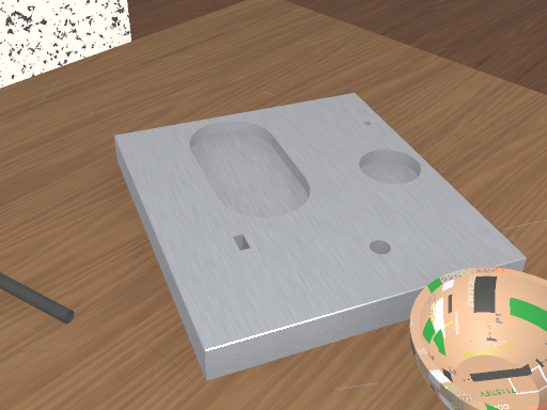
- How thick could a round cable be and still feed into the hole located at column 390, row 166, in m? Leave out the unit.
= 0.036
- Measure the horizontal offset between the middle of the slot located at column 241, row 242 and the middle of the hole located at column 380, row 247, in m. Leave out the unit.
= 0.070
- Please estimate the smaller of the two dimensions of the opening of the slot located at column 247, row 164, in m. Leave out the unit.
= 0.053
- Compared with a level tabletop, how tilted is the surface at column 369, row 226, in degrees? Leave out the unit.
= 0
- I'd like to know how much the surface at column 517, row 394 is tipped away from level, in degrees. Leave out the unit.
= 0
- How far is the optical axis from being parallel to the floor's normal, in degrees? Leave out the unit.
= 53
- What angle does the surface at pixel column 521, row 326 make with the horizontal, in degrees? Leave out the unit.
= 53
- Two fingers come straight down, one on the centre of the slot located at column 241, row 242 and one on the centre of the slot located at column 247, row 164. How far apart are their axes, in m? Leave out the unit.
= 0.070
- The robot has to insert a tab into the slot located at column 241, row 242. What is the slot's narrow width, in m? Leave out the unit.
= 0.005
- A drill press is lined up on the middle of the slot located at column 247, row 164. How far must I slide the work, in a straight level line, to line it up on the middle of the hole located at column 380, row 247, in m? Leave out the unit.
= 0.100
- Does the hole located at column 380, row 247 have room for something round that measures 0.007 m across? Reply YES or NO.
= YES
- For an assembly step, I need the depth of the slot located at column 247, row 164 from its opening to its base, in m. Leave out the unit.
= 0.008
